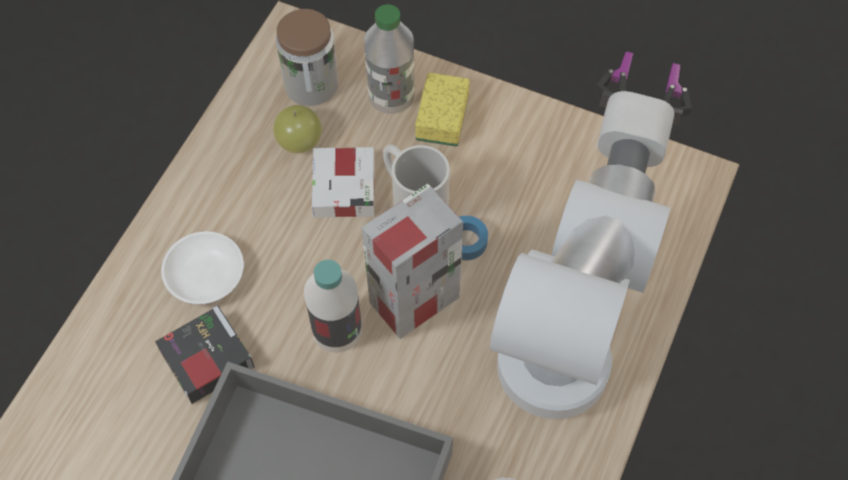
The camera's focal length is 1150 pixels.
Please tell me the depth of the box @ <413, 260> as seen from the camera. Measure in metres. 1.21 metres
Please tell me the depth of pixel <450, 453> as seen from the camera. Measure in metres. 1.26 metres
Please tell me the depth of the sponge @ <442, 109> as seen from the camera. Measure in metres. 1.47 metres
